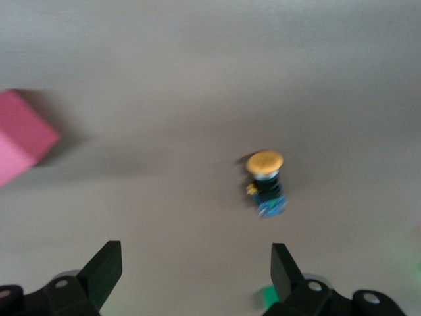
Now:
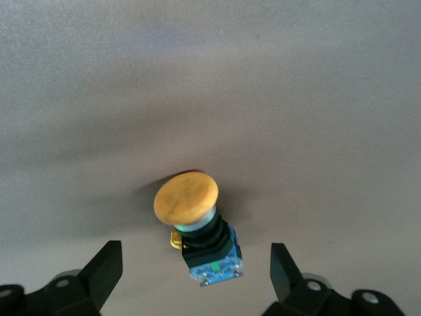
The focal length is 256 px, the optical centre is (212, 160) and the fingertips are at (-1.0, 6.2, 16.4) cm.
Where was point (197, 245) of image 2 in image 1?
[265, 189]
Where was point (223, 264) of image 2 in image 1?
[276, 203]
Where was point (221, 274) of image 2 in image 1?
[273, 210]
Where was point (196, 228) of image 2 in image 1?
[266, 179]
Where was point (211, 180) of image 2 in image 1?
[277, 155]
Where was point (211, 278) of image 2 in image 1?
[267, 212]
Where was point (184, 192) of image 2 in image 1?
[264, 159]
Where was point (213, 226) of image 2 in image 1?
[274, 179]
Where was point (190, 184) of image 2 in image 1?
[267, 156]
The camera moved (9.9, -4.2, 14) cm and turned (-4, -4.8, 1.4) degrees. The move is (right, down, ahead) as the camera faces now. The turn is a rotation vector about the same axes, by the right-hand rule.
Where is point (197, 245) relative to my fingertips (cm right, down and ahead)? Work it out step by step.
Match in image 1: (265, 189)
Lens distortion: small
Without the rotation = (265, 189) rotated by (4, 4.8, -1.4) degrees = (288, 170)
Parallax in x = 288 - 197 = 91 px
Pixels from centre = 288 - 212 = 76 px
Depth = (focal length * move right - pixels from centre * move ahead) / parallax = (256 * 9.9 - 76 * 14) / 91 = (2534.4 - 1064) / 91 = 1470.4 / 91 = 16.2 cm
Right of the camera = (x - centre x) * depth / focal length = (197 - 212) * 16.2 / 256 = -0.9 cm
Down from the camera = (y - centre y) * depth / focal length = (245 - 160) * 16.2 / 256 = 5.4 cm
Offset = (right, down, depth) - fingertips = (-0.9, 5.4, 16.2) - (-1.0, 6.2, 16.4) = (0.1, -0.8, -0.2) cm
Would closing now pinch that exact spot? yes
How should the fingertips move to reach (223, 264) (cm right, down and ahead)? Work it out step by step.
Match in image 1: (276, 203)
Lens distortion: small
Without the rotation = (276, 203) rotated by (4, 4.8, -1.4) degrees = (299, 184)
Parallax in y = 184 - 264 = -80 px
Pixels from centre = 184 - 160 = 24 px
Depth = (focal length * move down - pixels from centre * move ahead) / parallax = (256 * (-4.2) - 24 * 14) / (-80) = (-1075.2 - 336) / (-80) = -1411.2 / (-80) = 17.6 cm
Right of the camera = (x - centre x) * depth / focal length = (223 - 212) * 17.6 / 256 = 0.8 cm
Down from the camera = (y - centre y) * depth / focal length = (264 - 160) * 17.6 / 256 = 7.2 cm
Offset = (right, down, depth) - fingertips = (0.8, 7.2, 17.6) - (-1.0, 6.2, 16.4) = (1.8, 1.0, 1.2) cm
Would closing now pinch that exact spot? maybe
